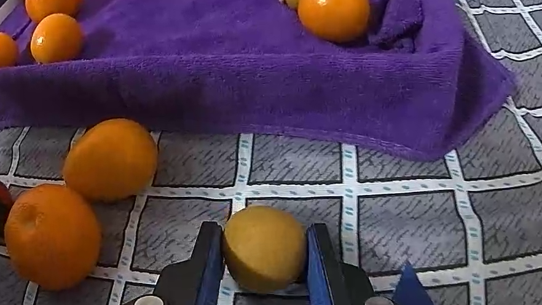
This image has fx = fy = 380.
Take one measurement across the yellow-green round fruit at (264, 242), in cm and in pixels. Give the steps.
Real size ≈ 2.7 cm
Endpoints: (264, 206), (264, 293)
Size in the image = 293 − 206 = 87 px
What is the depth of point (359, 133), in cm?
14.1
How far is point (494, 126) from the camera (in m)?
0.140
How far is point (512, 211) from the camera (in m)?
0.114
